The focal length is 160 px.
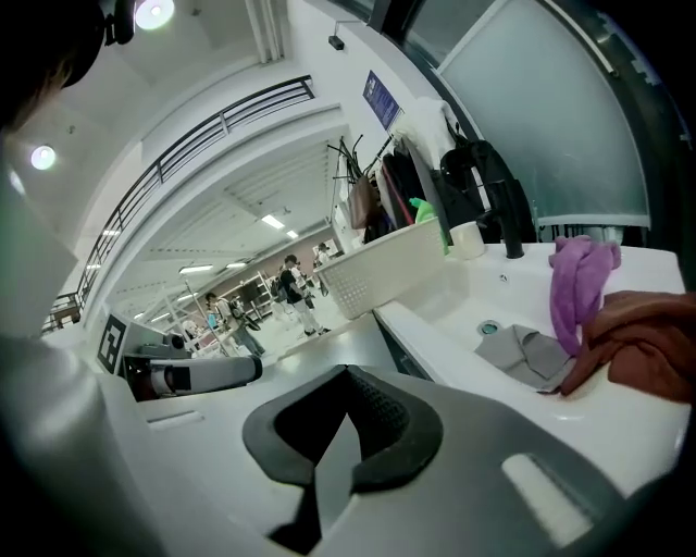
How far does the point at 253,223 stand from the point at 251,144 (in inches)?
94.96

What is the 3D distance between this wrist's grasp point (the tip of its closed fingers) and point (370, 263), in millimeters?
285

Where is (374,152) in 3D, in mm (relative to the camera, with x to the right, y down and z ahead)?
(274, -1315, 1410)

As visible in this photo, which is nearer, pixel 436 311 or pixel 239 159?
pixel 436 311

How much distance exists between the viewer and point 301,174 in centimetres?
277.8

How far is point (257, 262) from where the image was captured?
432.8 cm

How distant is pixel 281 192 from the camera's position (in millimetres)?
3037

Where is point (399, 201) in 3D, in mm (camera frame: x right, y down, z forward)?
(310, -482, 903)

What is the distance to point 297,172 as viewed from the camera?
2.649 meters

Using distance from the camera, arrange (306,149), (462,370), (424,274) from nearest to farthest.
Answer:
(462,370) → (424,274) → (306,149)

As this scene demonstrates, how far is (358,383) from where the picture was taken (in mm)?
90

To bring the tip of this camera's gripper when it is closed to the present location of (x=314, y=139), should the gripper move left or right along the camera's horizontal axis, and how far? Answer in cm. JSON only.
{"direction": "left", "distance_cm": 39.9}

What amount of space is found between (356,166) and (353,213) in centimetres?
35.9

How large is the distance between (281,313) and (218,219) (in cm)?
258.9

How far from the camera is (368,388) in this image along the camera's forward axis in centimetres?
8.1

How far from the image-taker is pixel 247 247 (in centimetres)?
388.2

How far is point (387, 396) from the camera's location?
6.7 centimetres

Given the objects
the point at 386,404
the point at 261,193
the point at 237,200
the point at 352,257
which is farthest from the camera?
the point at 261,193

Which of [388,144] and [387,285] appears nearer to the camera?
[387,285]

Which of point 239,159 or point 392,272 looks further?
point 239,159

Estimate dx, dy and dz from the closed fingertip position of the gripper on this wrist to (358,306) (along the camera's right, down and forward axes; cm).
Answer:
(3.2, 0.3, 27.9)

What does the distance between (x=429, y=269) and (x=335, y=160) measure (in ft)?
9.886

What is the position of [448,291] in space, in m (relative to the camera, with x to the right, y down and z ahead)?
(0.339, 0.028, 0.504)

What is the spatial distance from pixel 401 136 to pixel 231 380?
3.969ft

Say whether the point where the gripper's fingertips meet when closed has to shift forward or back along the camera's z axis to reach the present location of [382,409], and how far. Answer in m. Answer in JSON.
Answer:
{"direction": "back", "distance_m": 0.036}

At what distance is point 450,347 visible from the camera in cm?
19.5

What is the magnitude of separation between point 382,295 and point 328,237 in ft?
13.942
